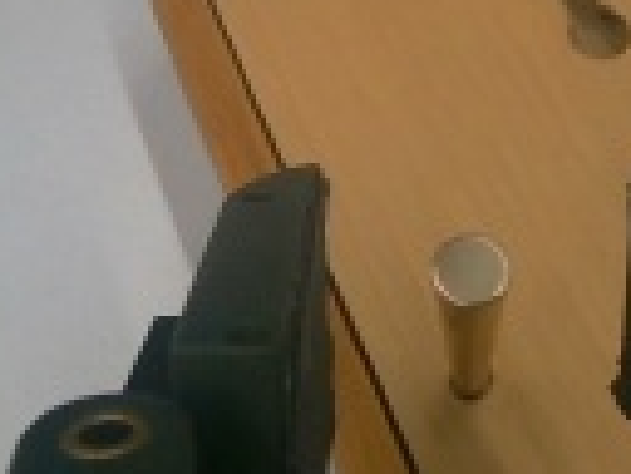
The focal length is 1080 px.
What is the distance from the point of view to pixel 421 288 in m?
0.17

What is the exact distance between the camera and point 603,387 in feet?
0.53

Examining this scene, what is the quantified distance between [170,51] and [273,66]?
0.061 feet

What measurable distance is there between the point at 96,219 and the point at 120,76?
0.03 meters

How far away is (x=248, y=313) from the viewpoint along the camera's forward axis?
78 millimetres

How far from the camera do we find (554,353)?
0.16m

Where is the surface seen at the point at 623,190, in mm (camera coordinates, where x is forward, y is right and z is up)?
(173, 51, 8)

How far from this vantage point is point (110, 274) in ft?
0.59

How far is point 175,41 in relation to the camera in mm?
189

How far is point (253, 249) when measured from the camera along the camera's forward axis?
8.8 cm

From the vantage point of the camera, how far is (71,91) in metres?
0.19

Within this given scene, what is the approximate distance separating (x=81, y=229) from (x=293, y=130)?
0.04 meters

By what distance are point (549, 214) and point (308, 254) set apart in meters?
0.09

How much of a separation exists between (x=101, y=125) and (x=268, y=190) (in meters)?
0.10

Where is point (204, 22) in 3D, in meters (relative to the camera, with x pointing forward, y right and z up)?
(0.189, -0.019, 0.038)

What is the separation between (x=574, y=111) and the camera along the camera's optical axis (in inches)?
7.05

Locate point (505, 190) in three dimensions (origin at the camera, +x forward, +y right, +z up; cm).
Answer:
(17.5, 3.1, 0.8)
